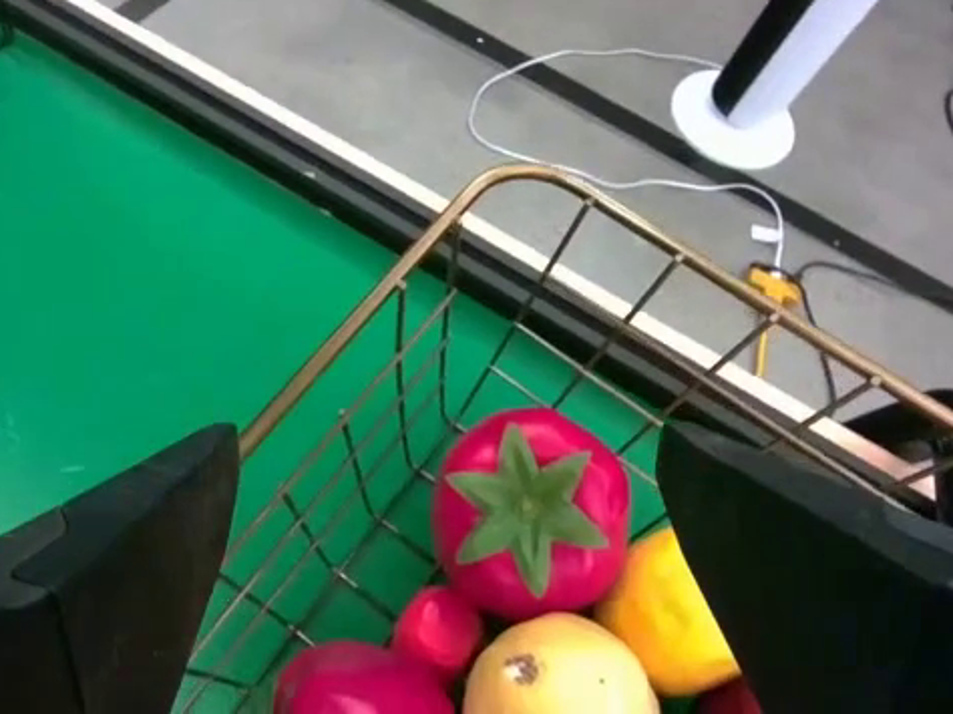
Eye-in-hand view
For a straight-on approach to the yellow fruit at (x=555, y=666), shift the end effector 3 cm right and 9 cm down.
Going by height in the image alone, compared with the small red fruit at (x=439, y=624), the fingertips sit higher.
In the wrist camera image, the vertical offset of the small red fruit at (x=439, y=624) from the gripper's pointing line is 10 cm down.
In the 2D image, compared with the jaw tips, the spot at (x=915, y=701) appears lower.
